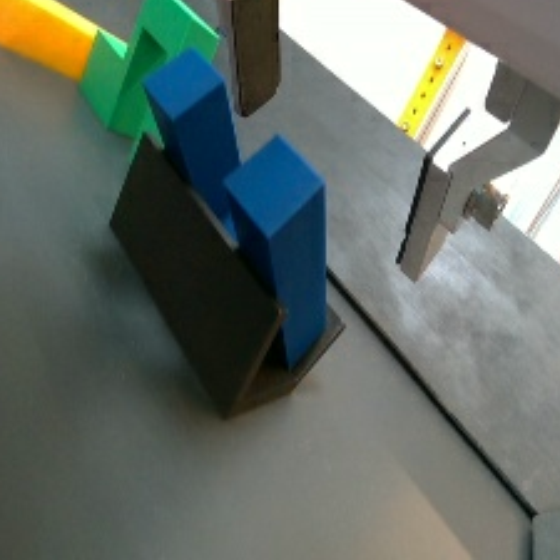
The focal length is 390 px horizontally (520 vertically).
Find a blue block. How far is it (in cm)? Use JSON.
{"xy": [280, 202], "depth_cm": 15.2}
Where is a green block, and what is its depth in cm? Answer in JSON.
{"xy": [115, 73], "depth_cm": 32.6}
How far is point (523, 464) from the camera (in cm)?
32.5
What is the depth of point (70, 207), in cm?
21.8
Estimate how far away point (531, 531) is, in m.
0.297
